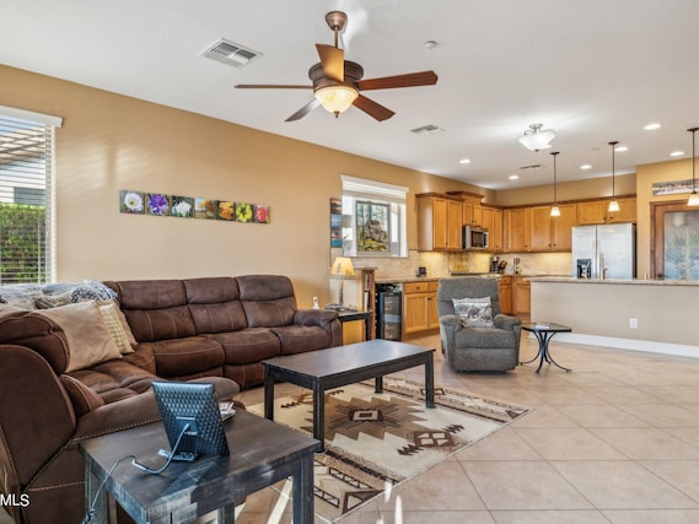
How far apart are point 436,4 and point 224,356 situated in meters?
3.13

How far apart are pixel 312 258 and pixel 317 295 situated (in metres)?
0.51

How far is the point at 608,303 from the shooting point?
612cm

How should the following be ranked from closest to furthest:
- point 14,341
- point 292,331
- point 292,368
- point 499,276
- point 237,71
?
1. point 14,341
2. point 292,368
3. point 237,71
4. point 292,331
5. point 499,276

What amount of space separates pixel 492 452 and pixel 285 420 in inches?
57.3

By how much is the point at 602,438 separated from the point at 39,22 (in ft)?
15.6

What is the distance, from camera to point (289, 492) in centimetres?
222

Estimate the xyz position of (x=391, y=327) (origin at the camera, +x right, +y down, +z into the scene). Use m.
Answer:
(0.62, 0.97, 6.36)

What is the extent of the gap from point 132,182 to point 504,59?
354 cm

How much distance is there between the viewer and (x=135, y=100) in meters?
4.12

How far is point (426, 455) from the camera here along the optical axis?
2.64 meters

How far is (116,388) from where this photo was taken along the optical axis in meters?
2.31

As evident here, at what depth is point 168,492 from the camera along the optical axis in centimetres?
112

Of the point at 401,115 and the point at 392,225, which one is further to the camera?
the point at 392,225

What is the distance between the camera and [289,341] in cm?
414

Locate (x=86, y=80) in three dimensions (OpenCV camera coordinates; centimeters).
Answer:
(-235, -162, 370)

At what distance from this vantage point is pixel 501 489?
7.44 ft

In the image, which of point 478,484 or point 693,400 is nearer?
point 478,484

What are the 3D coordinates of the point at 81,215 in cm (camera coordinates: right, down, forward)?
(-244, -42, 377)

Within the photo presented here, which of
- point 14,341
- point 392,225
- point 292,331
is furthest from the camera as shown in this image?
point 392,225

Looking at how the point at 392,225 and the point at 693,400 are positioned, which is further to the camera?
the point at 392,225

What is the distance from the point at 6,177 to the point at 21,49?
3.37ft

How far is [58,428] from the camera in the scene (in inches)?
57.2
